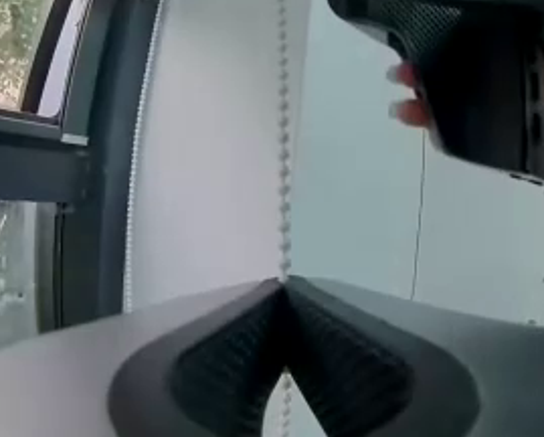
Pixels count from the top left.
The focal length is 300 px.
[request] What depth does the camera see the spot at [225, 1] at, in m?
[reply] 0.258 m
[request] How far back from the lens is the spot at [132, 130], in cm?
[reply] 34.2 cm
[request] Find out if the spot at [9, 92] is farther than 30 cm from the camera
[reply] yes
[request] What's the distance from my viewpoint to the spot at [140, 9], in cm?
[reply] 29.9 cm
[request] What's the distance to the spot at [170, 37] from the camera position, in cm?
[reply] 31.1 cm
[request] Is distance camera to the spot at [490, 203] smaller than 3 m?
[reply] yes
